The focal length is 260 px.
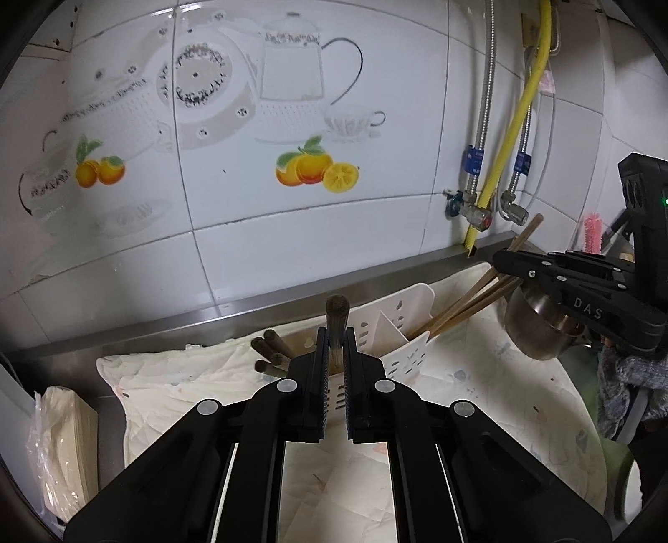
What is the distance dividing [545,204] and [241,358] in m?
0.670

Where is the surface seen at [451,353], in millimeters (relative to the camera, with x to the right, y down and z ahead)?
(195, 142, 390)

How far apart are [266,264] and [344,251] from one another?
10.8 cm

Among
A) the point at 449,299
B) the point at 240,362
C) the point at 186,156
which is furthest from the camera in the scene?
the point at 449,299

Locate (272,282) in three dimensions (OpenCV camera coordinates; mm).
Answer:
(-85, 17, 332)

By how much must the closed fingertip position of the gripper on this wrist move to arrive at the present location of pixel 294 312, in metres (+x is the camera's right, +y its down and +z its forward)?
(-0.056, 0.023, 0.210)

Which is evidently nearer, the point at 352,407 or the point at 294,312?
the point at 352,407

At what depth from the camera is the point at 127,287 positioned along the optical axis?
240 mm

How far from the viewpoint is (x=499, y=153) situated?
335 millimetres

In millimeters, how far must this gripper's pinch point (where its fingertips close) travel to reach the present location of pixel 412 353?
167

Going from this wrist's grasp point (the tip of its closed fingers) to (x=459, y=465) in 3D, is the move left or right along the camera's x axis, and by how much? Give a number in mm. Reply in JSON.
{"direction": "right", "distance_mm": 32}

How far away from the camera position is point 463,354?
38.6 centimetres

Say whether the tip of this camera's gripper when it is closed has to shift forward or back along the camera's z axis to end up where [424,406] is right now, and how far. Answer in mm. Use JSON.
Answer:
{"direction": "back", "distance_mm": 65}

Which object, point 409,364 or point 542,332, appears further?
point 542,332

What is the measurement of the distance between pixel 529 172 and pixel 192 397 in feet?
2.579

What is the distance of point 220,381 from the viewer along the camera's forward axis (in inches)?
12.43

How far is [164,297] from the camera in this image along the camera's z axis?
272 millimetres

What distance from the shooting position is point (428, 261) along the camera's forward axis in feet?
1.366

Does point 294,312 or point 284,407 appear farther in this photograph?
point 294,312

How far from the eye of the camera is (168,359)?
0.862 ft

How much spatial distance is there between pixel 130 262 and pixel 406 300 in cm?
34.2

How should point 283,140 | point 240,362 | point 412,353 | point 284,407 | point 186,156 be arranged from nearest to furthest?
1. point 284,407
2. point 186,156
3. point 283,140
4. point 412,353
5. point 240,362

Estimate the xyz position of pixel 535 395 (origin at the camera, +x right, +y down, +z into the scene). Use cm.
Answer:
(33.7, 21.3, 30.0)

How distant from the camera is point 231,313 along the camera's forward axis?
302 millimetres

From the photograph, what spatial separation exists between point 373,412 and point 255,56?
0.923ft

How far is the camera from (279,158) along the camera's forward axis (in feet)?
0.813

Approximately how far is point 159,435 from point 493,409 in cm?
48.3
